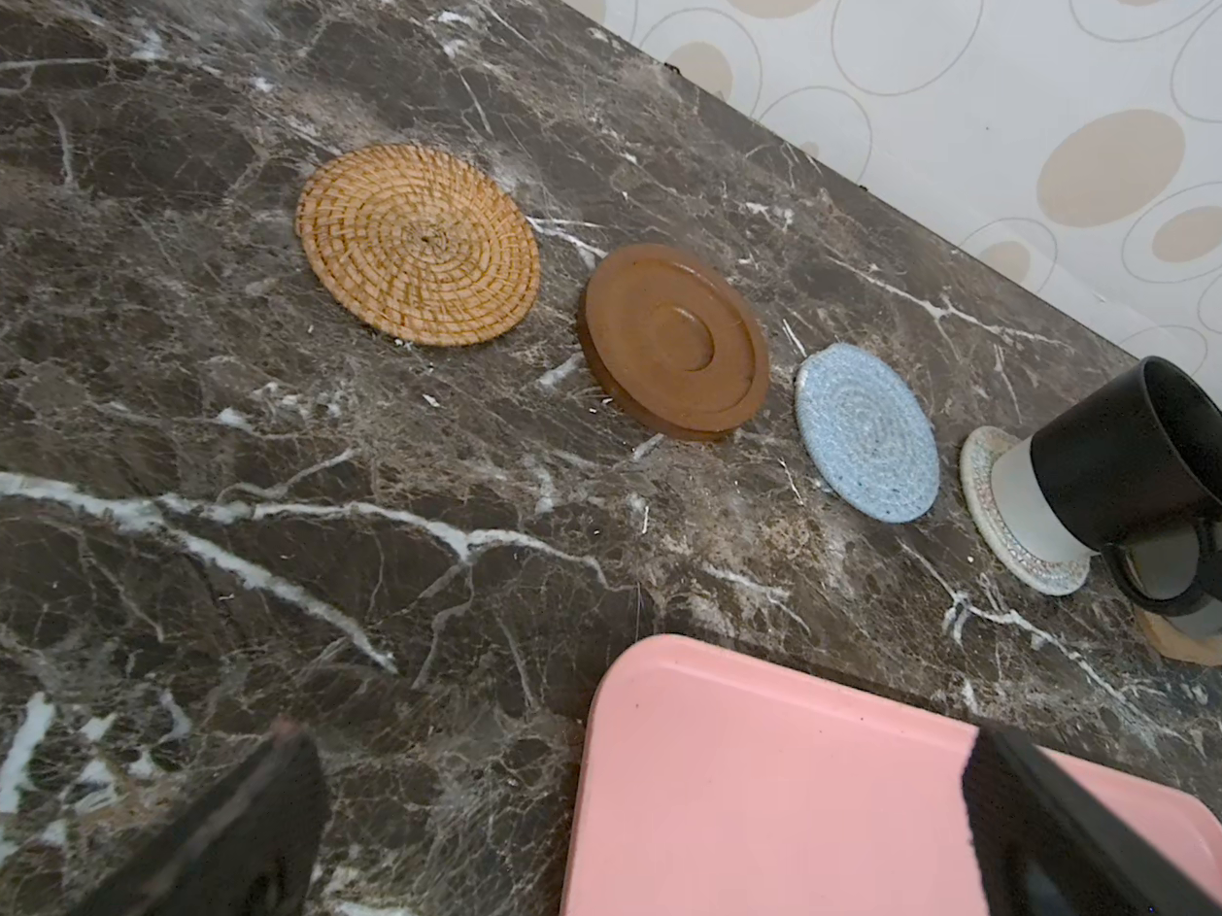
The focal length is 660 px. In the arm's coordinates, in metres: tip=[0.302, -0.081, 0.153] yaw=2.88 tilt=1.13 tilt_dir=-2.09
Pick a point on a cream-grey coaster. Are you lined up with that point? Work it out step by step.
Cream-grey coaster: pixel (1034, 568)
Where the gripper would land, going straight down: (419, 835)
Error right in the image ≈ 0.338 m
Error up in the image ≈ 0.130 m
Image right, in the arm's axes = (cos(yaw), sin(yaw)) = (cos(2.88), sin(2.88)) = (-0.966, 0.259)
Image up, in the arm's axes = (-sin(yaw), cos(yaw)) = (-0.259, -0.966)
Move = error right × image right + error up × image up = 0.338 × (-0.966, 0.259) + 0.130 × (-0.259, -0.966) = (-0.360, -0.038) m
Target = tip + move = (0.302, -0.081) + (-0.360, -0.038) = (-0.058, -0.119) m
Distance to move = √((-0.360)² + (-0.038)²) = 0.362 m
Lined up (within 0.02 m)? 0.362 ≥ 0.02, so no
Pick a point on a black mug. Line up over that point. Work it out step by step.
Black mug: pixel (1136, 455)
Where the gripper would land, going straight down: (419, 835)
Error right in the image ≈ 0.310 m
Error up in the image ≈ 0.152 m
Image right, in the arm's axes = (cos(yaw), sin(yaw)) = (cos(2.88), sin(2.88)) = (-0.966, 0.259)
Image up, in the arm's axes = (-sin(yaw), cos(yaw)) = (-0.259, -0.966)
Move = error right × image right + error up × image up = 0.310 × (-0.966, 0.259) + 0.152 × (-0.259, -0.966) = (-0.339, -0.067) m
Target = tip + move = (0.302, -0.081) + (-0.339, -0.067) = (-0.037, -0.148) m
Distance to move = √((-0.339)² + (-0.067)²) = 0.346 m
Already lined up (within 0.02 m)? 0.346 ≥ 0.02, so no
